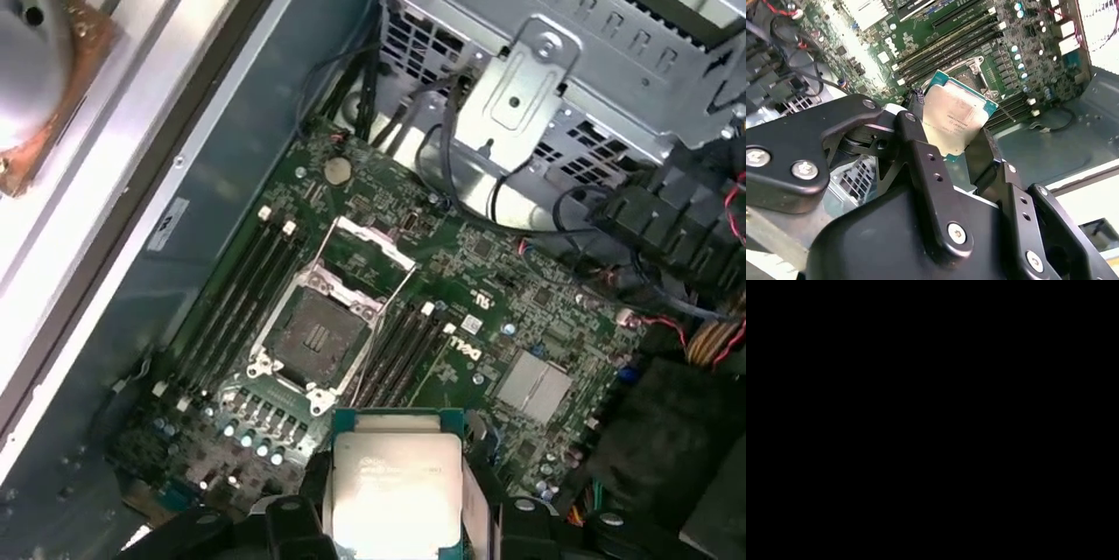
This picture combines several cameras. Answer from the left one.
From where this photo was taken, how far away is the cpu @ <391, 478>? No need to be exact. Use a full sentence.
The distance from the camera to the cpu @ <391, 478> is 6 inches.
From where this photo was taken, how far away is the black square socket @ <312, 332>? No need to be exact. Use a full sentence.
The distance from the camera to the black square socket @ <312, 332> is 14 inches.
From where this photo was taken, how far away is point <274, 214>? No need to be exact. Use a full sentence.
The distance from the camera to point <274, 214> is 13 inches.
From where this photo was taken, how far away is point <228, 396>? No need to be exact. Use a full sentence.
The distance from the camera to point <228, 396> is 14 inches.
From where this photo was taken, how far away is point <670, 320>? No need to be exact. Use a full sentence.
The distance from the camera to point <670, 320> is 13 inches.
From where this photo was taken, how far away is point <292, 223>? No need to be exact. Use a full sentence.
The distance from the camera to point <292, 223> is 13 inches.
